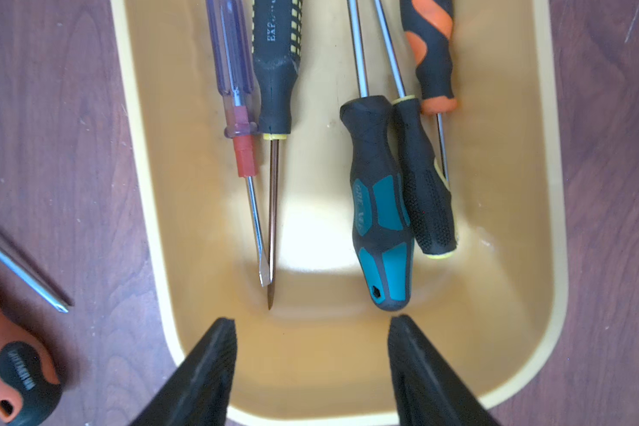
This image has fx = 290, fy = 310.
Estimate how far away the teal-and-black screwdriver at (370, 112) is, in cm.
15.1
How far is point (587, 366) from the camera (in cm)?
18.2
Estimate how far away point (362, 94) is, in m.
0.162
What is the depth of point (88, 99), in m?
0.181
